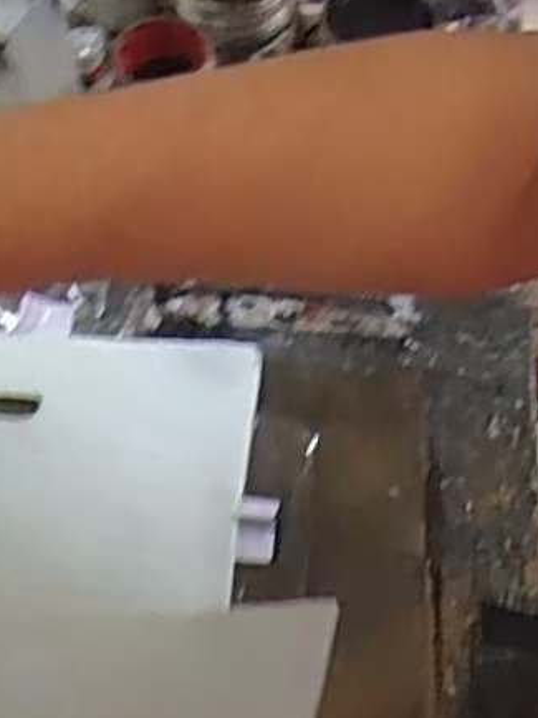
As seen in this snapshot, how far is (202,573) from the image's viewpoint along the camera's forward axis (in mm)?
655

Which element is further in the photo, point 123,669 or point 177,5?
point 177,5

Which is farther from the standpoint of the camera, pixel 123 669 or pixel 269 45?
pixel 269 45

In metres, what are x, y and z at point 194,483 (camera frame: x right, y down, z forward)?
(-0.048, 0.082, 0.695)

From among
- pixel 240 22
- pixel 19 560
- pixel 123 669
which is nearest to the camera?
pixel 123 669

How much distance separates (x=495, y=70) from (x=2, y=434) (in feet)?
1.583

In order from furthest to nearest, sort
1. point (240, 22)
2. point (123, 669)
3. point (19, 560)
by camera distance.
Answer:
point (240, 22) → point (19, 560) → point (123, 669)

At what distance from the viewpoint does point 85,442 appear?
2.337 feet

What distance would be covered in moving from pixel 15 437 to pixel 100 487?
0.226 ft

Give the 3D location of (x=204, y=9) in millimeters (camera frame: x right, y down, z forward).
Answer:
(-56, -298, 811)

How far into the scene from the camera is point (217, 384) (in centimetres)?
72.8

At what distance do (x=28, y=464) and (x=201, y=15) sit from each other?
0.393 m

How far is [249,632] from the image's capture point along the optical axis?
0.541 metres

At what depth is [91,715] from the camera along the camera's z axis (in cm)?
57.5

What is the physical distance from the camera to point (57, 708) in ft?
1.940

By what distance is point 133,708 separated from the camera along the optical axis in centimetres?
56.2

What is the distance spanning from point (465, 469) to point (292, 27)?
0.446 metres

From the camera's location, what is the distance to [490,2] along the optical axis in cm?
91.2

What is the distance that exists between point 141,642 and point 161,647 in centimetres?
1.5

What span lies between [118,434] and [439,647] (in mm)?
259

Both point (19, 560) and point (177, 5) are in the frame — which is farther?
point (177, 5)

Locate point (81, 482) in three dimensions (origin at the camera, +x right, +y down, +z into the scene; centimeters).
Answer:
(-12.3, 7.9, 69.9)

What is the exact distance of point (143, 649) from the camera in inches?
22.84
